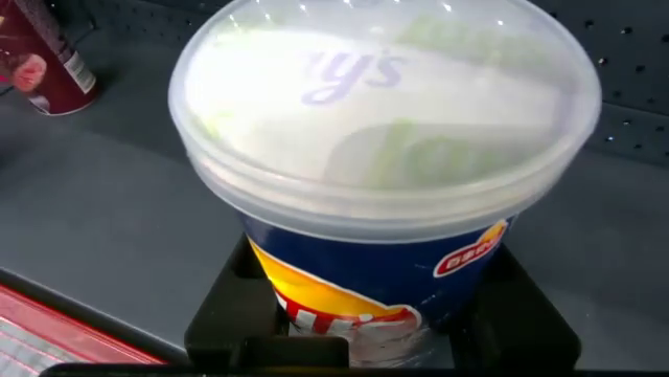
Could you estimate how far the spot at pixel (570, 275) is from the camera?
A: 0.257 meters
B: 0.888 meters
C: 0.478 meters
A
Depth of the spot at pixel (60, 245) from the viewer?
A: 0.401 meters
B: 0.174 meters
C: 0.264 meters
D: 0.115 meters
C
How far do you reckon the spot at pixel (570, 275) is from the spot at pixel (62, 307)?
A: 0.371 meters
B: 0.171 meters
C: 0.079 meters
A
I'd like to know the distance between the spot at pixel (197, 290) and the spot at pixel (586, 279).
A: 0.286 meters
B: 0.093 meters
C: 0.164 meters
A
The spot at pixel (617, 50) is how far from the camera?
A: 0.146 meters
B: 0.265 meters
B
What's the z-distance of the spot at pixel (62, 307) from the camera?
A: 0.244 meters
B: 0.140 meters
A
distance camera the spot at pixel (197, 290)
A: 1.170 meters
B: 0.245 meters
C: 0.413 meters
D: 0.695 meters
B
How far from the camera would you say the spot at pixel (63, 140) is?
A: 0.329 meters
B: 0.218 meters
C: 0.144 meters
A
